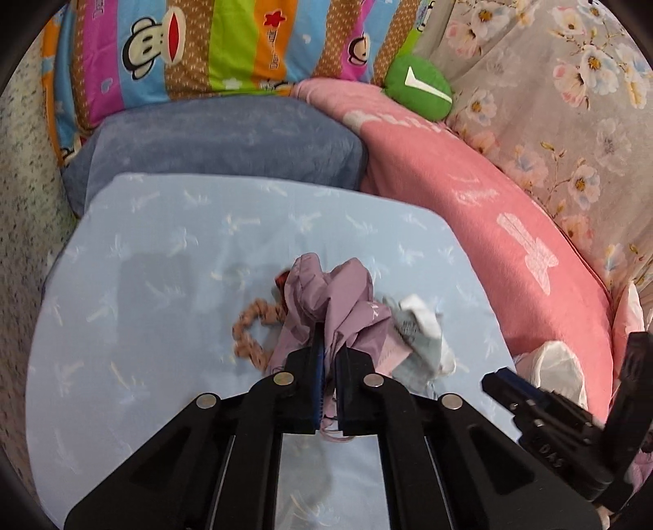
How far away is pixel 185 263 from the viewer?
0.253m

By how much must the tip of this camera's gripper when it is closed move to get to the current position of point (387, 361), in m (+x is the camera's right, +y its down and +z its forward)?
(0.056, 0.062, 0.106)

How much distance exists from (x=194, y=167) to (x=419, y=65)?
1.094 metres

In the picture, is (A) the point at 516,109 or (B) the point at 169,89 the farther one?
(A) the point at 516,109

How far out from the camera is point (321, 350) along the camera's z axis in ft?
0.309

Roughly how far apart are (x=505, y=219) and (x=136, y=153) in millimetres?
842

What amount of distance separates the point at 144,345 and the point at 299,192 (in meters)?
0.310

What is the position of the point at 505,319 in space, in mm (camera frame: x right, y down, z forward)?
(373, 114, 438)

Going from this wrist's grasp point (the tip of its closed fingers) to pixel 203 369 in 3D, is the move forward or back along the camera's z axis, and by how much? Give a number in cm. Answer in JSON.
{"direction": "forward", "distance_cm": 6.3}

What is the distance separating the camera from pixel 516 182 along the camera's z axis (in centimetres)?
85.0

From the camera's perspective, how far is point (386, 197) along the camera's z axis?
0.650 meters

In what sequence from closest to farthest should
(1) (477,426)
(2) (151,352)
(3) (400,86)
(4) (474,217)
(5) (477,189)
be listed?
1. (1) (477,426)
2. (2) (151,352)
3. (4) (474,217)
4. (5) (477,189)
5. (3) (400,86)

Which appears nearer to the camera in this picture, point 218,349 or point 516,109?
point 218,349

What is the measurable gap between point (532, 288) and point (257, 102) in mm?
904

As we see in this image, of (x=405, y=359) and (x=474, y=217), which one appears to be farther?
(x=474, y=217)

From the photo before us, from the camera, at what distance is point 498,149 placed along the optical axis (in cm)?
86.5

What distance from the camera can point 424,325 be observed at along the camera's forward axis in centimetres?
22.2

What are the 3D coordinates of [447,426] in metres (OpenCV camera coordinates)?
(0.032, 0.044, 0.053)

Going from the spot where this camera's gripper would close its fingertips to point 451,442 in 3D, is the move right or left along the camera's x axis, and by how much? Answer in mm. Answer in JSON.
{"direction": "right", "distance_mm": 32}

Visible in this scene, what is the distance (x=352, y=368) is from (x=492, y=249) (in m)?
0.486

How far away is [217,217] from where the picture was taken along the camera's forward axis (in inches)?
12.12

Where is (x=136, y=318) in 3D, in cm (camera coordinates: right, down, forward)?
(-20.0, 5.3, 19.5)

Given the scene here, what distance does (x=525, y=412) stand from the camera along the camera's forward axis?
0.351 feet

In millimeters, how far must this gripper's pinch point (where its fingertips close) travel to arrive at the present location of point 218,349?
140

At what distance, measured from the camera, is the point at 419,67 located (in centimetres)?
83.7

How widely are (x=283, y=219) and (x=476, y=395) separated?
355mm

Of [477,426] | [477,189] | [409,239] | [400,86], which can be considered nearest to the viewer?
[477,426]
